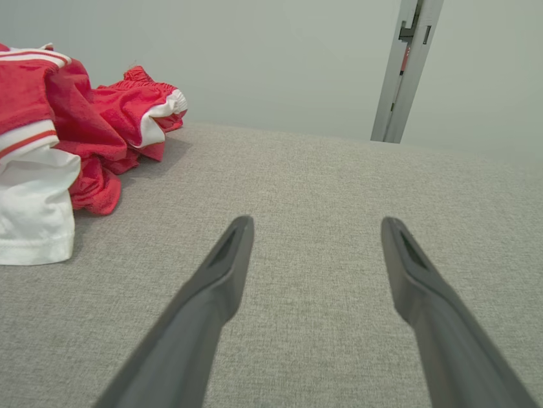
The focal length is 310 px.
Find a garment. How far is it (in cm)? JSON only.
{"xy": [41, 135], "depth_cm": 19.3}
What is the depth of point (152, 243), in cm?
23.4
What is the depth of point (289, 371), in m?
0.175
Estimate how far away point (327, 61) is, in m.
0.651
